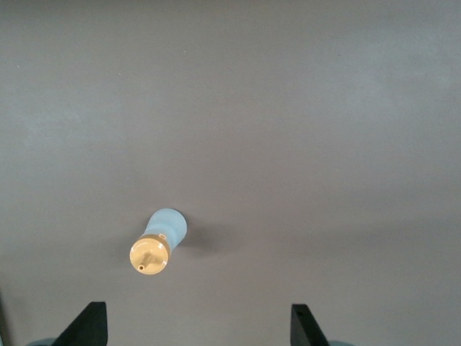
how much further does the gripper need to advance to be level with the bottle located at (155,248)
A rough figure will do. Tell me briefly.
=> Roughly 26 cm ahead of the tips.
How should I move, left or right, to get my gripper in line with the bottle located at (155,248)? Tell me briefly.
=> Left, no doubt.
